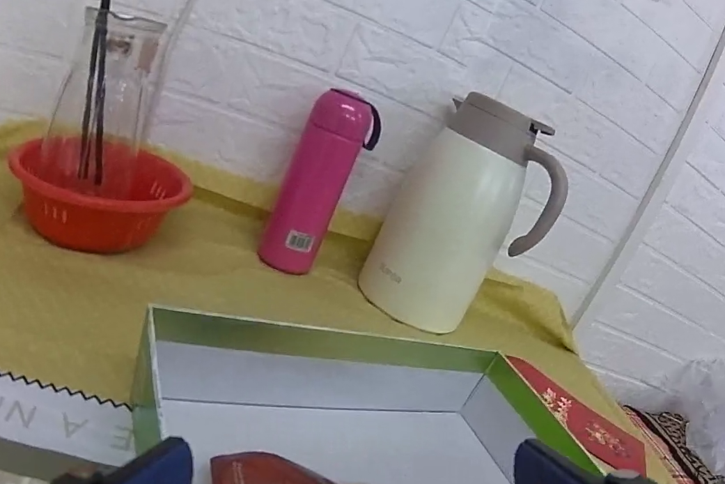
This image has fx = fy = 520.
Compared with the red basket at x=73, y=220, the pink bottle sits to the right in the photo.
For the cream thermos jug to get to the red basket at x=73, y=220, it must be dragged across the image to the left.
Sliding the pink bottle over to the red basket at x=73, y=220 would move it in the image in this vertical direction: down.
